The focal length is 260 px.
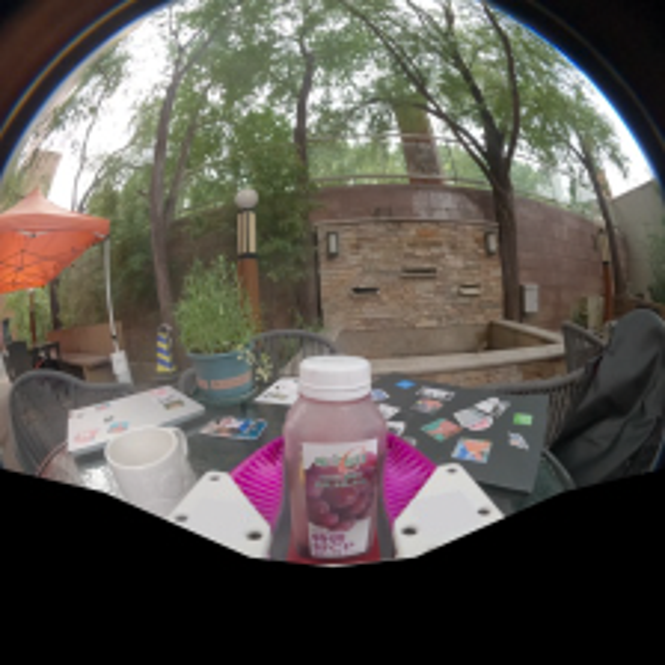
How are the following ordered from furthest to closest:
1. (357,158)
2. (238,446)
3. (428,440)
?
(357,158) > (238,446) > (428,440)

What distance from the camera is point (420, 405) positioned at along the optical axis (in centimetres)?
41.3

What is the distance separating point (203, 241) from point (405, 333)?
9.196 feet

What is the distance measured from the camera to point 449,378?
1.519 metres

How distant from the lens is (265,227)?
275.4cm

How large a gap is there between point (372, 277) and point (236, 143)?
259.6 centimetres

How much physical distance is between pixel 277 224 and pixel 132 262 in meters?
2.319

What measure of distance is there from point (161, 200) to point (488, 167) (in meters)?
4.607

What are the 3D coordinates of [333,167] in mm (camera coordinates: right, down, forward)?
(-2, -2152, 2933)

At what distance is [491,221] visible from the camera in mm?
2900

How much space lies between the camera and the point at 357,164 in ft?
9.562

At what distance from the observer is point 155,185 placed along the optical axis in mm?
2542

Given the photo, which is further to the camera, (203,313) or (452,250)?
(452,250)

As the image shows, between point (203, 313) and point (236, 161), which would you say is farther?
point (236, 161)

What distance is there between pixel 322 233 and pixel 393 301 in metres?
1.191

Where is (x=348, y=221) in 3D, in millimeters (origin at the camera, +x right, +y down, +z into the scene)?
(177, -1325, 2934)

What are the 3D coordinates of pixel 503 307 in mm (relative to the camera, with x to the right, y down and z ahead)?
(2337, -329, 3023)

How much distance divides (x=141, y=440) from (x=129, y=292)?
396.4 cm

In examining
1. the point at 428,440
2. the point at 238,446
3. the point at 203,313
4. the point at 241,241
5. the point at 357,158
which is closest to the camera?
the point at 428,440

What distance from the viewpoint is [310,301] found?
3.028 metres

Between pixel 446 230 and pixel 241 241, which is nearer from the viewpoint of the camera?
pixel 241 241

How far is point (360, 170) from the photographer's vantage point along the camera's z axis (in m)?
2.930

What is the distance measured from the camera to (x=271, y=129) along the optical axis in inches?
99.93
